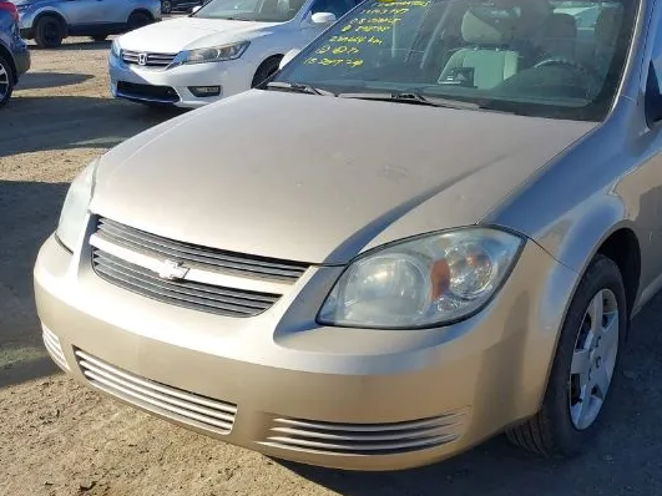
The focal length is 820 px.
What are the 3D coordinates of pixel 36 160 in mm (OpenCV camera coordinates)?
(-2582, -778, 7339)

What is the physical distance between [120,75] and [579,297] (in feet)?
23.7

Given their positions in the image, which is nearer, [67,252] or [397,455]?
[397,455]

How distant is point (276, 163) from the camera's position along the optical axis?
273 centimetres

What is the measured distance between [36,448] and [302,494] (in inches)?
39.9

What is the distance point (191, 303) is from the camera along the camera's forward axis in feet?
7.82

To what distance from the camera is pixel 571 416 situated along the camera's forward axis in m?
2.82

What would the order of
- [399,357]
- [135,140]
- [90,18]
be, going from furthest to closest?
[90,18] → [135,140] → [399,357]

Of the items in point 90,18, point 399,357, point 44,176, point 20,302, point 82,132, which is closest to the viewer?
point 399,357

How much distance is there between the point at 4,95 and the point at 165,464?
8199 millimetres

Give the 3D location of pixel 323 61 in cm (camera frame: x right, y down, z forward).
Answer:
(-3, -89, 388)

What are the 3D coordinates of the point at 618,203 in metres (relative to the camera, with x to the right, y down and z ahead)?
(1.00, -0.15, 2.78)

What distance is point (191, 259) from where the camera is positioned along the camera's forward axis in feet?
7.93

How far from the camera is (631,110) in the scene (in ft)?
9.86

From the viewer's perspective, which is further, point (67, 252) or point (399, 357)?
point (67, 252)

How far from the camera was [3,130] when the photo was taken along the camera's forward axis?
8816 mm

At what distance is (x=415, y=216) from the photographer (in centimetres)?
235

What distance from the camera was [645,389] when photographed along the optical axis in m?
3.36

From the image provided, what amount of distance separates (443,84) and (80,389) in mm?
1974

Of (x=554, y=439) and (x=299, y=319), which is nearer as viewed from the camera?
(x=299, y=319)

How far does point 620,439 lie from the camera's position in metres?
3.01

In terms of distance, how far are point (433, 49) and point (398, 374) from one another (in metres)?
1.96

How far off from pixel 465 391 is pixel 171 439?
1317 millimetres
